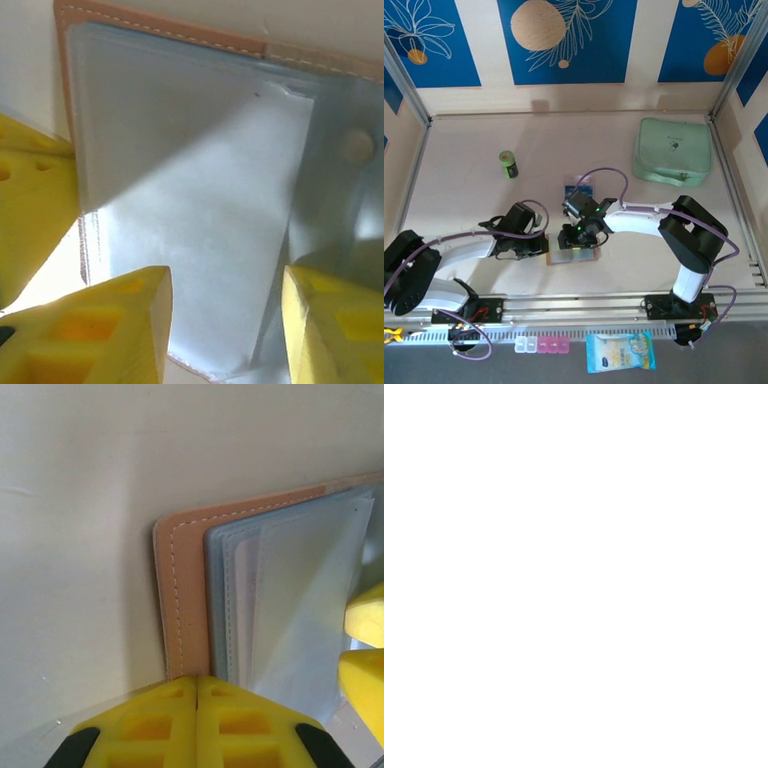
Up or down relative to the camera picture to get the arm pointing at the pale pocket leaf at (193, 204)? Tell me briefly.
Direction: up.

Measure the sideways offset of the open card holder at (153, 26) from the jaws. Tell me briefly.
1.7 cm to the left, approximately.

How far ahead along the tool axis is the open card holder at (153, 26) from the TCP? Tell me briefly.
The open card holder at (153, 26) is 2.5 cm ahead.

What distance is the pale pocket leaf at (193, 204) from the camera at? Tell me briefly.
Looks like 10.1 cm.

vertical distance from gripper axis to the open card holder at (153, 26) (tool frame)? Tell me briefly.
Looks like 5.5 cm up.

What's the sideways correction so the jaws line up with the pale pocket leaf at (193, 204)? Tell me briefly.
0.9 cm to the left or so.

